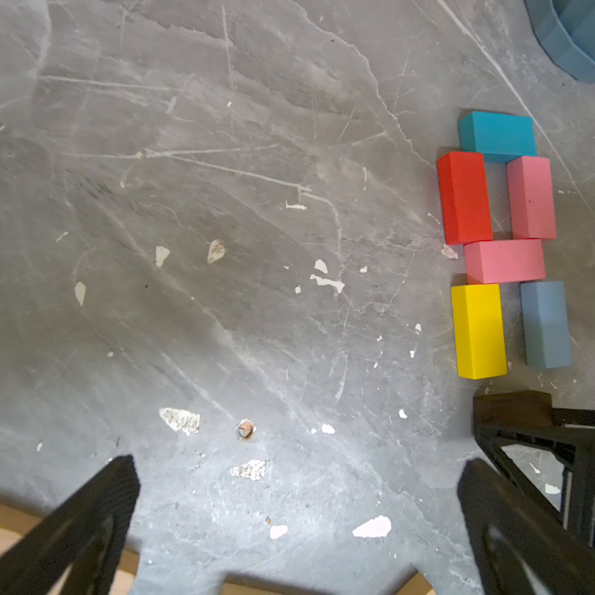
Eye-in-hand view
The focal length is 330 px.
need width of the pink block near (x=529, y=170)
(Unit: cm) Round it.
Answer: about 3cm
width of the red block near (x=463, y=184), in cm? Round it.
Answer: about 3cm
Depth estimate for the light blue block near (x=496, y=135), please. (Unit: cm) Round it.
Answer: about 25cm
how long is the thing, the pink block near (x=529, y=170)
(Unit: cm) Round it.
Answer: about 6cm
